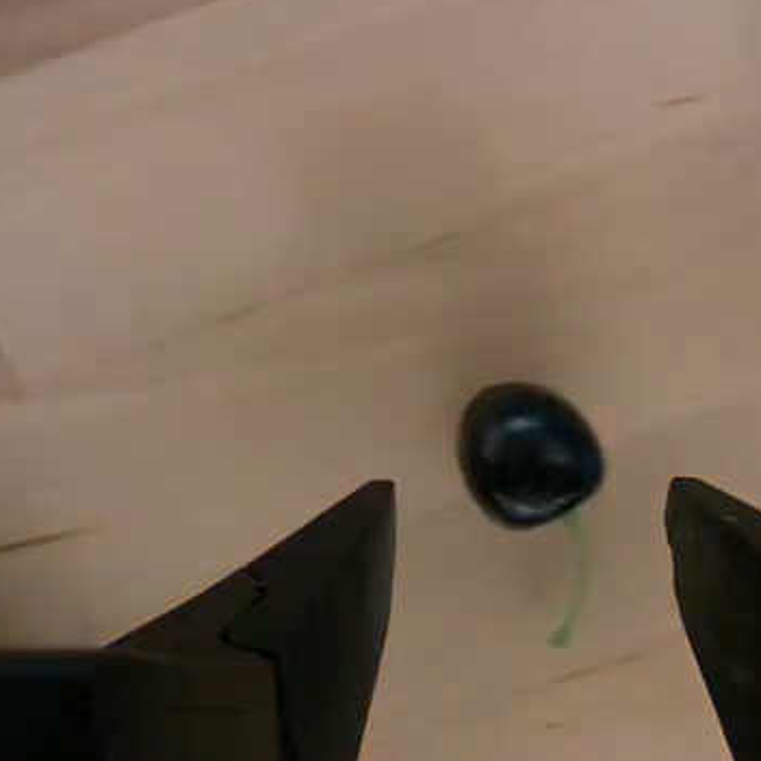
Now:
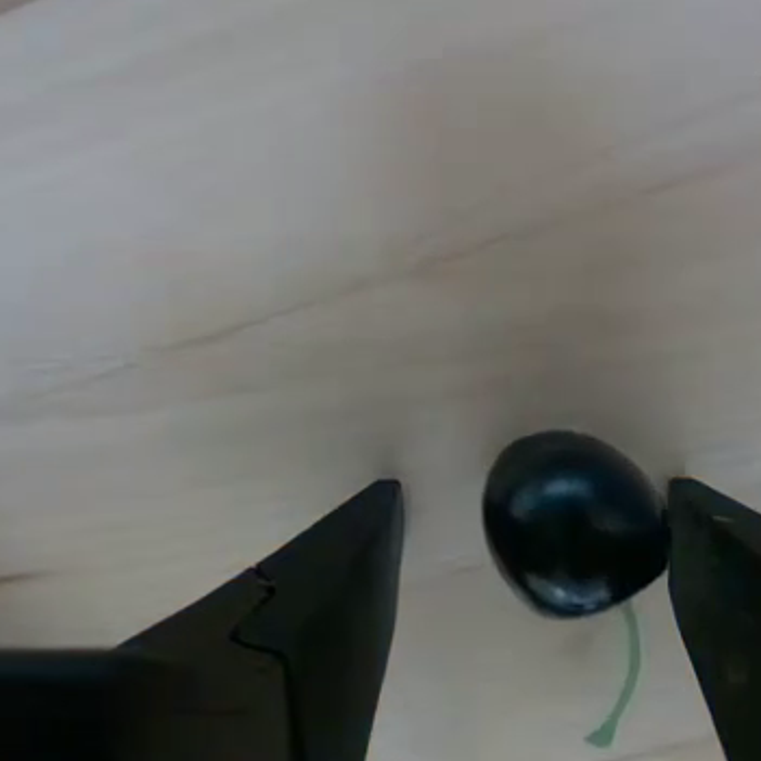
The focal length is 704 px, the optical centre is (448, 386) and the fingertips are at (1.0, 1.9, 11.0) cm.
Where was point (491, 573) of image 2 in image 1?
[465, 503]
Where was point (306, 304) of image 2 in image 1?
[294, 294]
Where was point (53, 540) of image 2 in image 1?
[85, 503]
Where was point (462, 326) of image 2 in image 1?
[423, 307]
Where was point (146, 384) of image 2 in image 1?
[163, 364]
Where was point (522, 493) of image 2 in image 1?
[490, 431]
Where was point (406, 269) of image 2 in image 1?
[374, 265]
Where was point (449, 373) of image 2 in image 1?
[412, 344]
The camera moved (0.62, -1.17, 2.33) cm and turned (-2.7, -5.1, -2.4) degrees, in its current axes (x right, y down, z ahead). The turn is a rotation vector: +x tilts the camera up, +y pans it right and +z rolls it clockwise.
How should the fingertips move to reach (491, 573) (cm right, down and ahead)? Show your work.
Same point in image 1: (465, 503)
Lens distortion: small
Without the rotation = (465, 503) rotated by (2.7, 5.1, 2.4) degrees = (523, 472)
Parallax in y = 472 - 573 = -101 px
Pixels from centre = 472 - 386 = 86 px
Depth = (focal length × move down - pixels from centre × move ahead) / parallax = (704 × (-1.17) - 86 × 2.33) / (-101) = (-823.68 - 200.38) / (-101) = -1024.06 / (-101) = 10.1 cm
Right of the camera = (x - centre x) × depth / focal length = (491 - 448) × 10.1 / 704 = 0.6 cm
Down from the camera = (y - centre y) × depth / focal length = (573 - 386) × 10.1 / 704 = 2.7 cm
Offset = (right, down, depth) - fingertips = (0.6, 2.7, 10.1) - (1.0, 1.9, 11.0) = (-0.4, 0.8, -0.9) cm
Is that point where the fingertips would close? yes
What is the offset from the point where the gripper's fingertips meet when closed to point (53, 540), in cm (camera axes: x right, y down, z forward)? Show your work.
Same point in image 1: (85, 503)
Lens distortion: small
Without the rotation = (85, 503) rotated by (2.7, 5.1, 2.4) degrees = (159, 452)
Parallax in x = 159 - 53 = 106 px
Pixels from centre = 159 - 448 = -289 px
Depth = (focal length × move right - pixels from centre × move ahead) / parallax = (704 × 0.62 - (-289) × 2.33) / 106 = (436.48 - (-673.37)) / 106 = 1109.85 / 106 = 10.5 cm
Right of the camera = (x - centre x) × depth / focal length = (53 - 448) × 10.5 / 704 = -5.9 cm
Down from the camera = (y - centre y) × depth / focal length = (540 - 386) × 10.5 / 704 = 2.3 cm
Offset = (right, down, depth) - fingertips = (-5.9, 2.3, 10.5) - (1.0, 1.9, 11.0) = (-6.9, 0.4, -0.5) cm
Is that point where the fingertips would close? no
